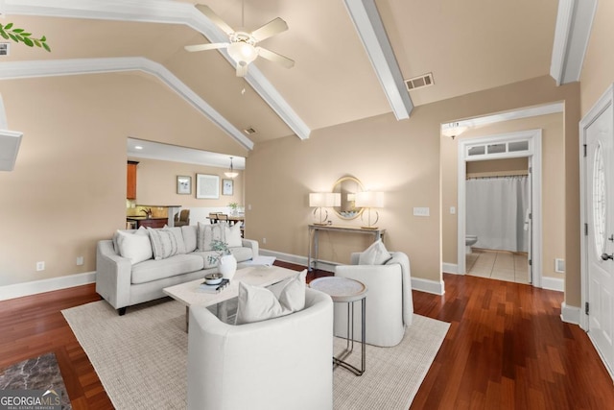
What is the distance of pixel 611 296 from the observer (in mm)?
2014

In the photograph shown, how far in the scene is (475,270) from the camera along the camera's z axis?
16.3 ft

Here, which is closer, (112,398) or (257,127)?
(112,398)

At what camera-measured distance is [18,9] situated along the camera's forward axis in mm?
2467

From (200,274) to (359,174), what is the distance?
292 cm

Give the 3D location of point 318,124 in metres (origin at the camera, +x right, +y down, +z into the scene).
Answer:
(0.21, -1.50, 4.89)

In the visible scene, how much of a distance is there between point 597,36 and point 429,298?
3109 mm

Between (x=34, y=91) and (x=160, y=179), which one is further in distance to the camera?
(x=160, y=179)

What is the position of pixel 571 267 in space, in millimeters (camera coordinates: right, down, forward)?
(2821, 666, 2811)

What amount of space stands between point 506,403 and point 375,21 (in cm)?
355

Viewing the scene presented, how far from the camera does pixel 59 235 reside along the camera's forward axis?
371 cm

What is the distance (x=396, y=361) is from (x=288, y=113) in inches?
160

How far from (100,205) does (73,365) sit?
8.99 feet

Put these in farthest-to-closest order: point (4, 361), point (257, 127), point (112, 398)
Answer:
point (257, 127) > point (4, 361) > point (112, 398)

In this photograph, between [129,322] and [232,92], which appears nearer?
[129,322]

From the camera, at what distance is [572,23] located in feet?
7.88

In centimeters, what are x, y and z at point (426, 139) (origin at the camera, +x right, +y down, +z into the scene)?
(173, -95, 382)

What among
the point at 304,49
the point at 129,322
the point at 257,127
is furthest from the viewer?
the point at 257,127

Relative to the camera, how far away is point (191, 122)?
203 inches

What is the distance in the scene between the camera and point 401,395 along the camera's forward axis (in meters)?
1.78

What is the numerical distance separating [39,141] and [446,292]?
5989 millimetres

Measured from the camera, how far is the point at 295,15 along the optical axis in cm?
306

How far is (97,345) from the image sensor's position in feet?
7.61
